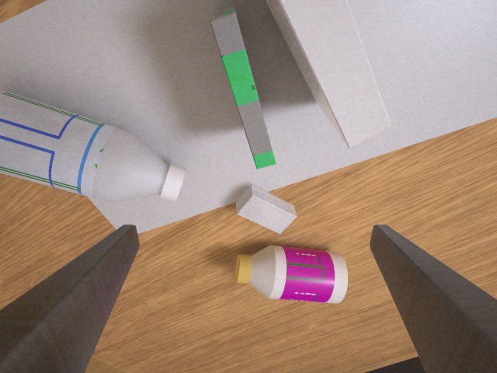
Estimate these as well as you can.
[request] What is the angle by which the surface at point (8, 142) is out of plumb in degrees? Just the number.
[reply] 65
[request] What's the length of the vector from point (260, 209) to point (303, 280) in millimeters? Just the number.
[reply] 88
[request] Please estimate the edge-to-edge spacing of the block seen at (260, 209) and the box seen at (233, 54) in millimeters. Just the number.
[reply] 58
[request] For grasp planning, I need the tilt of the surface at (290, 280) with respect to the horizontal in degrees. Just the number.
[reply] 35
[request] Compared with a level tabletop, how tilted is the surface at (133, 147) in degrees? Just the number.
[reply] 78
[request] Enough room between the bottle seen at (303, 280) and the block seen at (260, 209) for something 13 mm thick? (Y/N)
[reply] Y
